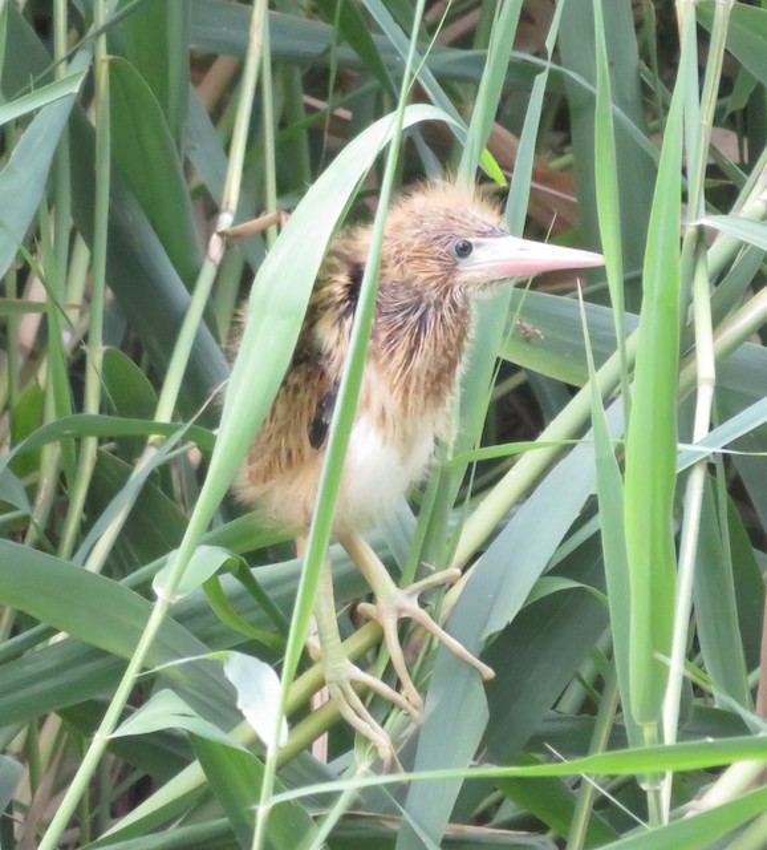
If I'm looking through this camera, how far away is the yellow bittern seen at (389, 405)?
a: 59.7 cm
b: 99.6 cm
a
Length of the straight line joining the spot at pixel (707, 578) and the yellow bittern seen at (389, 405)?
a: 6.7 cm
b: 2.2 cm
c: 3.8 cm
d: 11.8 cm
d
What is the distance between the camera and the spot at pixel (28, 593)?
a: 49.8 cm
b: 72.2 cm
a
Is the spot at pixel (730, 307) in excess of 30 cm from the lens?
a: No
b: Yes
b
